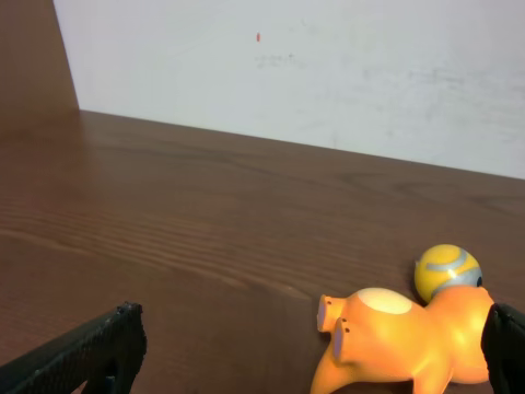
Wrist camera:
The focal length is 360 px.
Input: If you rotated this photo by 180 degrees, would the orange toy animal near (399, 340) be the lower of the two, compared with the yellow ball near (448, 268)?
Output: No.
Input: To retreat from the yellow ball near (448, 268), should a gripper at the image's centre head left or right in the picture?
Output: Left.
